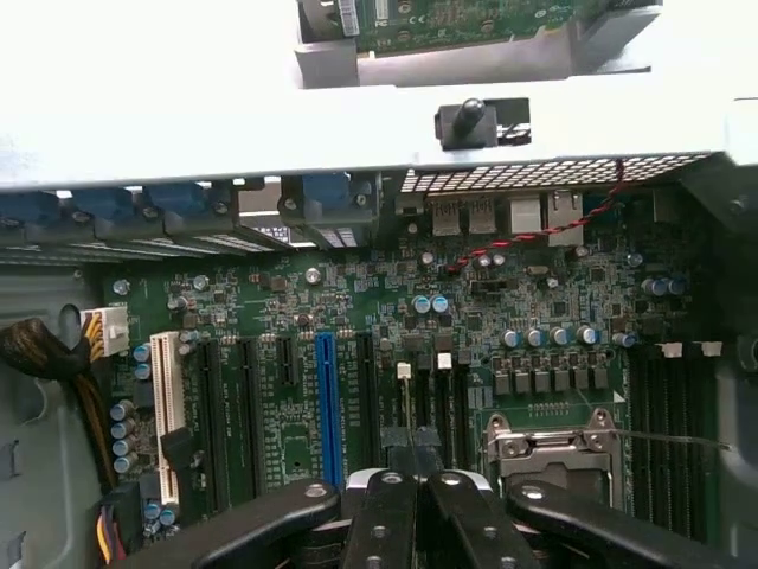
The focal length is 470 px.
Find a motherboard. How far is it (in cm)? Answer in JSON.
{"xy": [303, 364], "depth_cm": 24.7}
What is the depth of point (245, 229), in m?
0.148
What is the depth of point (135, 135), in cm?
9.3
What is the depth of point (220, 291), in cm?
24.5
